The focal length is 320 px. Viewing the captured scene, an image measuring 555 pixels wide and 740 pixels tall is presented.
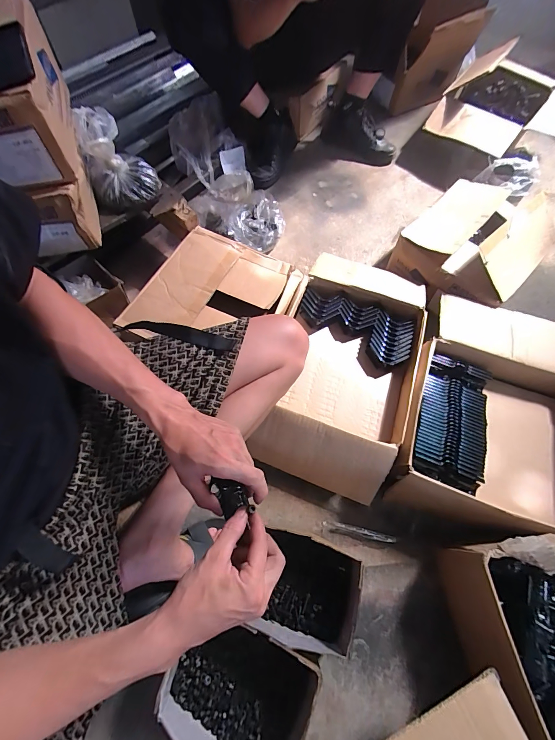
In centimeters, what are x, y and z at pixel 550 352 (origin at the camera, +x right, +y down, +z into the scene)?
(57.4, -3.8, 67.2)

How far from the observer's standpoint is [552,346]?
0.673 m

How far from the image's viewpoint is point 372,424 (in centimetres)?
63.0

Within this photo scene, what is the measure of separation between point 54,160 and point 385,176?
3.114 feet

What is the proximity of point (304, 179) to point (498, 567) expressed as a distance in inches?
43.55

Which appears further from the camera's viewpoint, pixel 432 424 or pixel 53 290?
pixel 432 424

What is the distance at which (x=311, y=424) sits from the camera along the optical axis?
572mm

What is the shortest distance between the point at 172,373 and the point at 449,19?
4.676ft

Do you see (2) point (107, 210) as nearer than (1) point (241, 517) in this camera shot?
No

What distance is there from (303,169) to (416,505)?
105.2cm

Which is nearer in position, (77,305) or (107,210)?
(77,305)

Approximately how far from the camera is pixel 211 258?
72.1 centimetres

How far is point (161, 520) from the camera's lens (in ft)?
1.540

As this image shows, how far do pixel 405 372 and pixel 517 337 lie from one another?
0.821 ft

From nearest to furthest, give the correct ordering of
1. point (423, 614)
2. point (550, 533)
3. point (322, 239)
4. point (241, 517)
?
point (241, 517) → point (550, 533) → point (423, 614) → point (322, 239)

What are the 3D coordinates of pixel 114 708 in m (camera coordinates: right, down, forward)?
(-0.258, 0.537, 0.506)

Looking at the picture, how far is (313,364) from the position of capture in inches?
26.59

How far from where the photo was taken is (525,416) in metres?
0.657

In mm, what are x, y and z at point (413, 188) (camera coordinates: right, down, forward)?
(447, -595, 1045)

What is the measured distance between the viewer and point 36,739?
257 mm

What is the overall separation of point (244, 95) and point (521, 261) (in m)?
0.857

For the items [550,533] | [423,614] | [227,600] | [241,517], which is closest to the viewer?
[227,600]

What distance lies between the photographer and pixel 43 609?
1.204 feet
